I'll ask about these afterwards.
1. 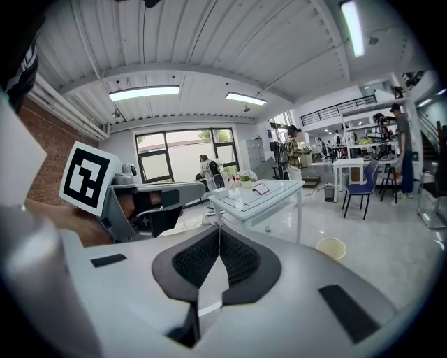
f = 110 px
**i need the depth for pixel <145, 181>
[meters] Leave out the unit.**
2.92

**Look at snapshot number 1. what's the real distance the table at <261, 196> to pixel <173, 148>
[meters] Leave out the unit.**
3.33

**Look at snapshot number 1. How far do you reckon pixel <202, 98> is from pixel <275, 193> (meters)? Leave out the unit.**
2.84

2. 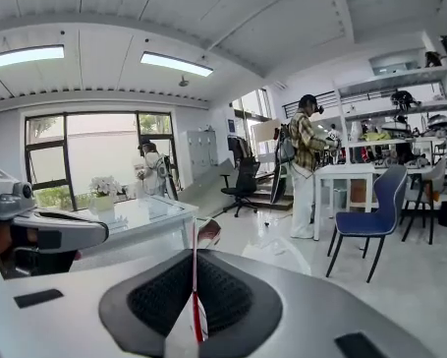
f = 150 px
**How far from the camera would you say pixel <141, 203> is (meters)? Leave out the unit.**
0.77

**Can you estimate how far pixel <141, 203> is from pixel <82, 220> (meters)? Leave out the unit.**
0.72

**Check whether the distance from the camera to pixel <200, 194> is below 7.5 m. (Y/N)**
Y.

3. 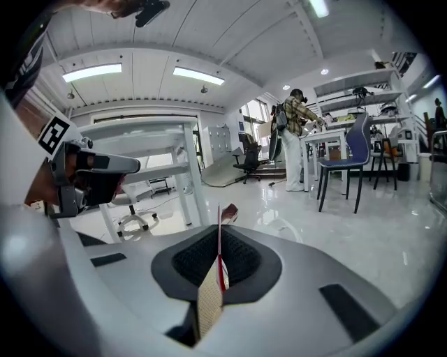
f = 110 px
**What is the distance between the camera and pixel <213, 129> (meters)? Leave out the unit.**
3.43

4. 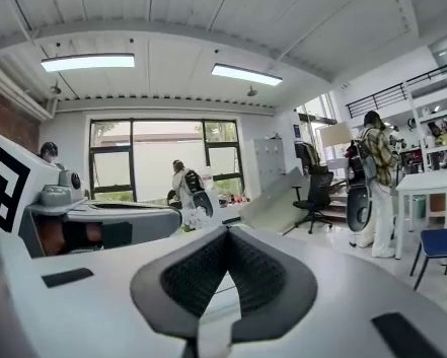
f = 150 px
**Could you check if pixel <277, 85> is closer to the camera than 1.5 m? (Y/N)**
N.

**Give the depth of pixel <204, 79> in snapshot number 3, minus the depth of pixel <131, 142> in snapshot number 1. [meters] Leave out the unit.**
-0.59

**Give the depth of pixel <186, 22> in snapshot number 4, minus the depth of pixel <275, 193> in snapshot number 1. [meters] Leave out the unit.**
0.41

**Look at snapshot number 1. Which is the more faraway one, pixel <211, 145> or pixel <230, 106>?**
pixel <211, 145>

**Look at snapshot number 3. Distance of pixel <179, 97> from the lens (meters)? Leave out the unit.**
2.84

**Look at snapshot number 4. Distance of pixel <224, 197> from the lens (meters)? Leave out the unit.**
3.82

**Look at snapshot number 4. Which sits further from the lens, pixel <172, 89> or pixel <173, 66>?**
pixel <172, 89>

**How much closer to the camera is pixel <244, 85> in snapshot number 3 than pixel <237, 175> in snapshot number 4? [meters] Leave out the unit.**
1.38

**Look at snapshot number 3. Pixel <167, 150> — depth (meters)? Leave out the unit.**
0.88

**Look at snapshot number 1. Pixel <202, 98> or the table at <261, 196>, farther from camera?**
pixel <202, 98>

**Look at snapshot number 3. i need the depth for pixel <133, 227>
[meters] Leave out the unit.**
0.96

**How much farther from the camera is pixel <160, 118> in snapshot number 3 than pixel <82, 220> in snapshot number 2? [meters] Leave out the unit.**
0.26

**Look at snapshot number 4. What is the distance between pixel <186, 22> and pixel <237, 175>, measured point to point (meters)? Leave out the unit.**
3.44

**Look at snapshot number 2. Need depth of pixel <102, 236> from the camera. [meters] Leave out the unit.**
0.13

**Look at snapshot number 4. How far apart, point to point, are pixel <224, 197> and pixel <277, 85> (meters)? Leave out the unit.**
2.89

